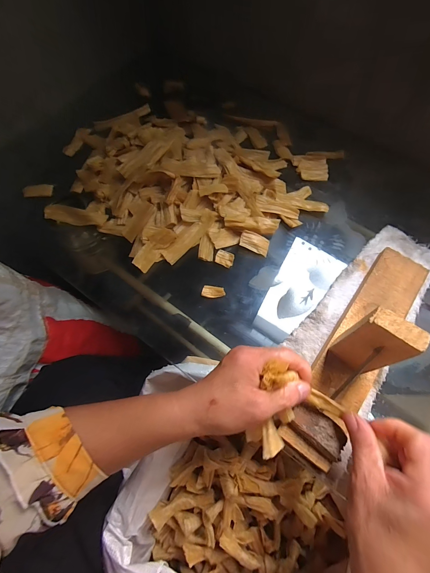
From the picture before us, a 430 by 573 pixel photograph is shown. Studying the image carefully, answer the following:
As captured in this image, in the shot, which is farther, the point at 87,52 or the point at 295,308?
the point at 87,52

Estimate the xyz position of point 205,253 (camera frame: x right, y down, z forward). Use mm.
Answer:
(-13, -46, 377)

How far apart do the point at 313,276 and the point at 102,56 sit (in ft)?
1.899

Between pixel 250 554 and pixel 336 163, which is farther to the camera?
pixel 336 163

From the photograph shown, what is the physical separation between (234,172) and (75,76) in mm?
394

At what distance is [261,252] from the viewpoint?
38.1cm

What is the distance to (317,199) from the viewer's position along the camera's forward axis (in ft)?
1.399

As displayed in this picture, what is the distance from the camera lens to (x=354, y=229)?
0.403 meters

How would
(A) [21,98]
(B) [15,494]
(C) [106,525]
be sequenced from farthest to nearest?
1. (A) [21,98]
2. (C) [106,525]
3. (B) [15,494]

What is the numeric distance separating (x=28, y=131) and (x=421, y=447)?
0.725 m

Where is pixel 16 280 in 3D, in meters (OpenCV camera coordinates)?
(-0.245, -0.008, 0.331)

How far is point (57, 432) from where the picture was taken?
0.237 metres

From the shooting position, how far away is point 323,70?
0.446 metres

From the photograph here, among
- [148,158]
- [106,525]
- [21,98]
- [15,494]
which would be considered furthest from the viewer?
[21,98]

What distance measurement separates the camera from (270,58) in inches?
18.48

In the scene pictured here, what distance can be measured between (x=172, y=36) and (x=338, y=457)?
2.330 ft

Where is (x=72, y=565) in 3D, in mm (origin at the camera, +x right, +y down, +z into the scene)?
(-172, 336, 317)

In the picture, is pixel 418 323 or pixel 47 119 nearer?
pixel 418 323

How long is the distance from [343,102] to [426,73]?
0.107 m

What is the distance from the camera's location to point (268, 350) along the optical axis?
253mm

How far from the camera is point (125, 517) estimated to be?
310 millimetres

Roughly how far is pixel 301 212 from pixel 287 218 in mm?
28

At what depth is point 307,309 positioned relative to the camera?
13.72 inches
